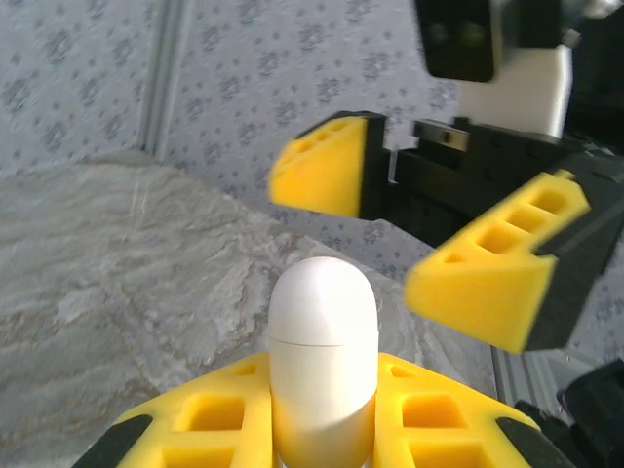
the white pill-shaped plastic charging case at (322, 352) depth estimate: 65 millimetres.
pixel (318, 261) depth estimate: 75 millimetres.
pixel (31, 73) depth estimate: 500 millimetres.
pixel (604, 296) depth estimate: 620 millimetres.
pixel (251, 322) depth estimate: 446 millimetres.
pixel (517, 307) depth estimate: 109 millimetres.
